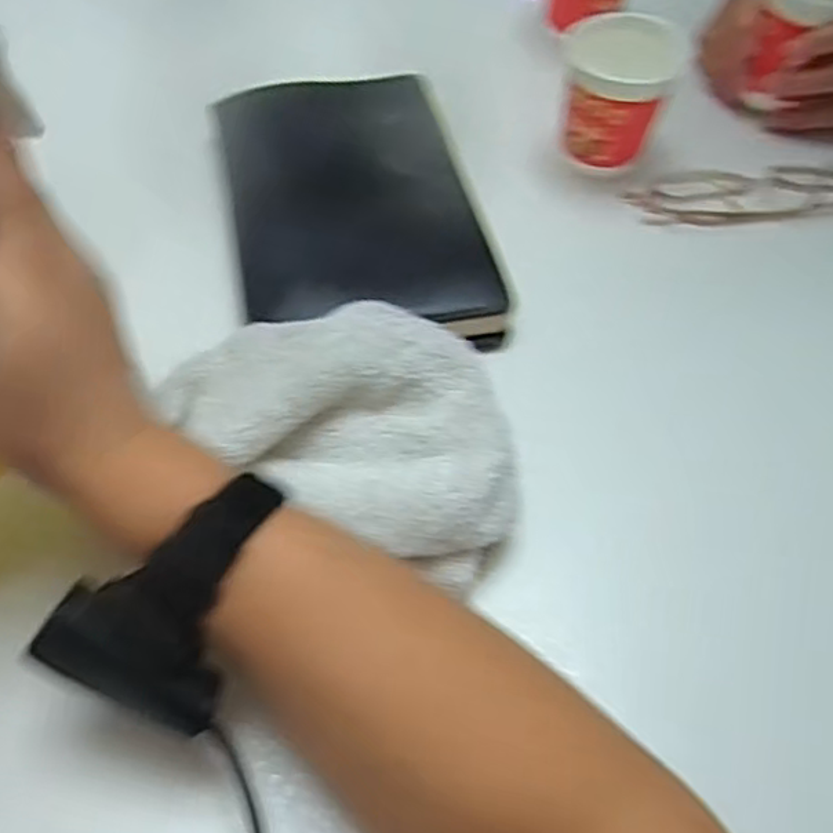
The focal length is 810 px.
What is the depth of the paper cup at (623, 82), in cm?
49.2
